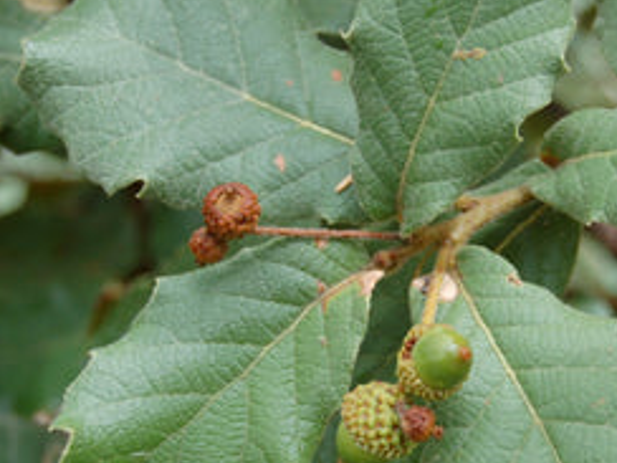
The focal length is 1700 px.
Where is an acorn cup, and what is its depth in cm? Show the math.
Pixel: (380, 426)
Edge pixels: (337, 441), (433, 411)
Size in pixels = √((433 - 337)² + (441 - 411)²) = 101 px
Real size ≈ 1.4 cm
Depth = focal length × real size / size in pixels = 1700 × 1.4 / 101 = 23.6 cm
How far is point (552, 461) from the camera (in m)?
0.248
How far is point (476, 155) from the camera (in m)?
0.256
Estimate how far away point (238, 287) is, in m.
0.253
